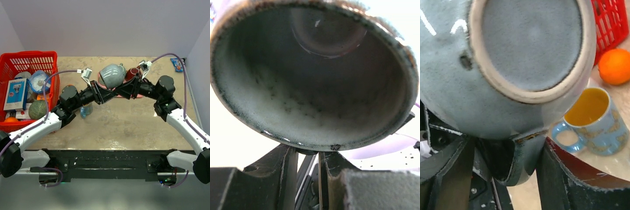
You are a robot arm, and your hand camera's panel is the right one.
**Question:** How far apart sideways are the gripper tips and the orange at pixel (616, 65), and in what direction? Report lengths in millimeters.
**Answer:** 230 millimeters to the right

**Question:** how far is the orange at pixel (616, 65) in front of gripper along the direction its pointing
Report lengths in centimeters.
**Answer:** 27.7 centimeters

